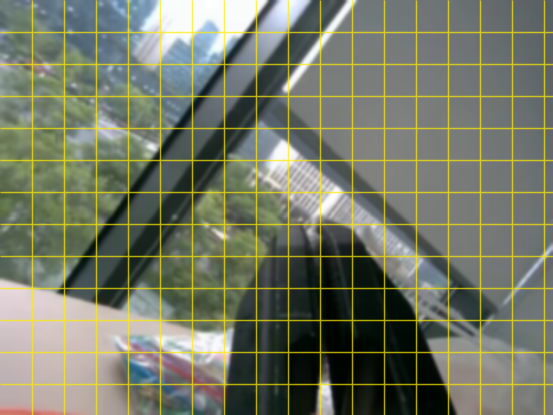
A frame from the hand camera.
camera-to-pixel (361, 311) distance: 6 cm
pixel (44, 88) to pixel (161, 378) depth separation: 37 cm
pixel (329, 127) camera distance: 76 cm
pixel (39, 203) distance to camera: 77 cm
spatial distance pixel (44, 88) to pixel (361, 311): 88 cm
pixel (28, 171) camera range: 75 cm
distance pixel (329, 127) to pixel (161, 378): 59 cm
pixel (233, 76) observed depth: 74 cm
